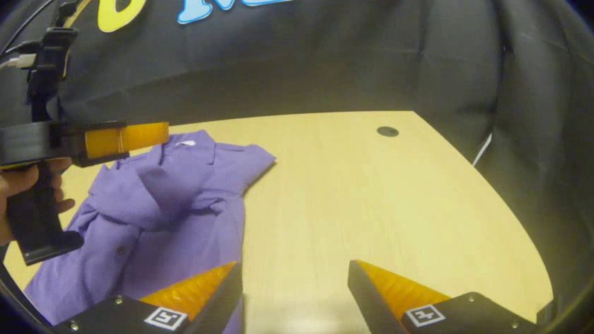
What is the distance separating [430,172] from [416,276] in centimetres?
22.0

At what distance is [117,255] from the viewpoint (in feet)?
0.715

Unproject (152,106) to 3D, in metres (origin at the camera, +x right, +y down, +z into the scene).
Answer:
(-0.471, -0.223, 0.609)

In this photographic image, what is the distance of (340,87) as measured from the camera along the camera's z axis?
1.891ft

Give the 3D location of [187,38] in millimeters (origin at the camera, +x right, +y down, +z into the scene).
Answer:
(-306, -406, 484)

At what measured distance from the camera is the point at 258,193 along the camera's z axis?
1.121 ft

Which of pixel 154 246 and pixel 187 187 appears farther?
pixel 187 187

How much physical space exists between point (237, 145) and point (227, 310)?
0.426 metres

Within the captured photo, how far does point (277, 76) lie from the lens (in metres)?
0.557

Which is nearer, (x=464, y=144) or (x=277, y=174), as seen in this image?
(x=277, y=174)

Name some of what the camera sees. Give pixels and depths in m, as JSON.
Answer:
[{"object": "pale wooden table", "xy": [351, 201], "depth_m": 0.311}]

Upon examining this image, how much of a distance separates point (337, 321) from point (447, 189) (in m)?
0.277

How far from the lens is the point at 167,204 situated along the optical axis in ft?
0.915

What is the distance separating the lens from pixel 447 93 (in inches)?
20.56

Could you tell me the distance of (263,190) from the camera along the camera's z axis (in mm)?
346

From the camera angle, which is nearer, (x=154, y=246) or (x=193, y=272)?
(x=193, y=272)

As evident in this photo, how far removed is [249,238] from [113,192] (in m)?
0.264

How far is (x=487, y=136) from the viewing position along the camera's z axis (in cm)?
53.4
